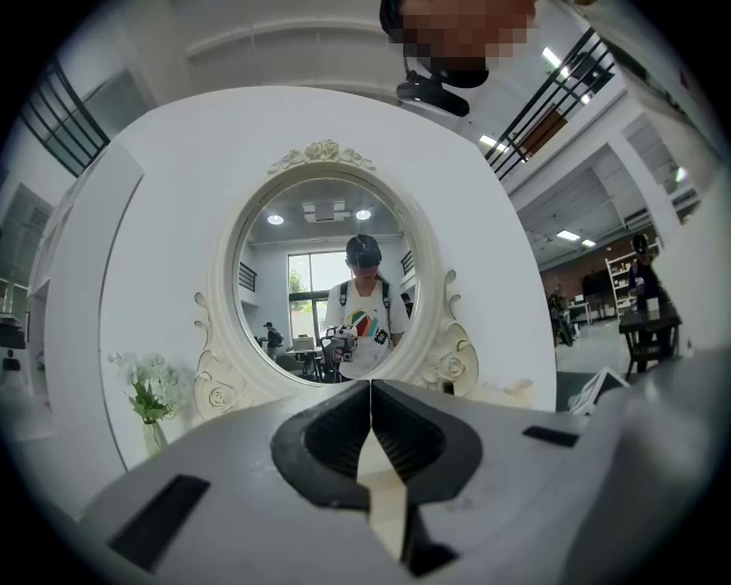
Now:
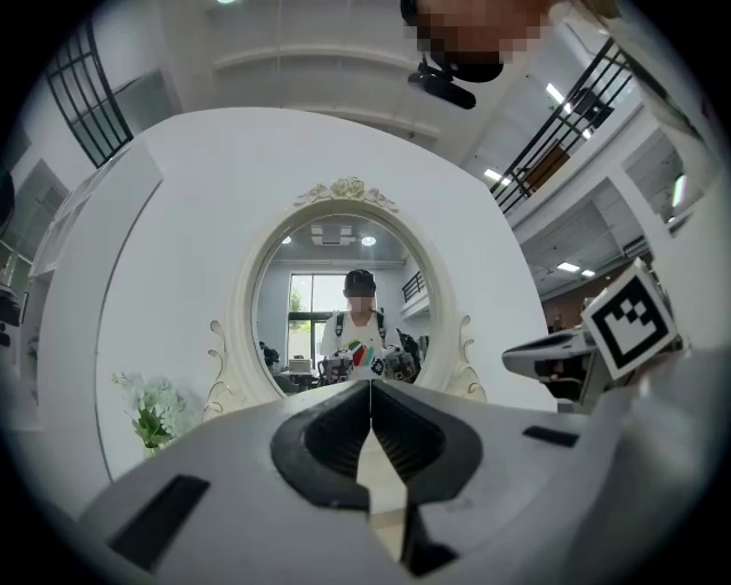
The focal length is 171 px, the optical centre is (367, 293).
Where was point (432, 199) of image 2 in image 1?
[415, 158]
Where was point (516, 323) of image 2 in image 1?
[508, 283]
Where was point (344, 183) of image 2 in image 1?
[317, 146]
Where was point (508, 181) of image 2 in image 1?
[504, 146]
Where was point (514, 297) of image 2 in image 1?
[506, 257]
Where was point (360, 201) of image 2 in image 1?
[335, 162]
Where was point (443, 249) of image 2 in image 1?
[426, 206]
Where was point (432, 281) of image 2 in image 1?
[414, 238]
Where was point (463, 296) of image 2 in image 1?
[448, 253]
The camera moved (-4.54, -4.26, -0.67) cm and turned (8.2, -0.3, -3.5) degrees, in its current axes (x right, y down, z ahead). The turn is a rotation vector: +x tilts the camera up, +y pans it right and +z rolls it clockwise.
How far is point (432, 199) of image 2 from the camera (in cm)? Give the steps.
Same point in image 1: (415, 158)
Lens distortion: too large to triangulate
Estimated depth ≈ 60.5 cm
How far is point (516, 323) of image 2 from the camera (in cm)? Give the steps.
Same point in image 1: (508, 283)
Lens distortion: too large to triangulate
Estimated depth ≈ 49.9 cm
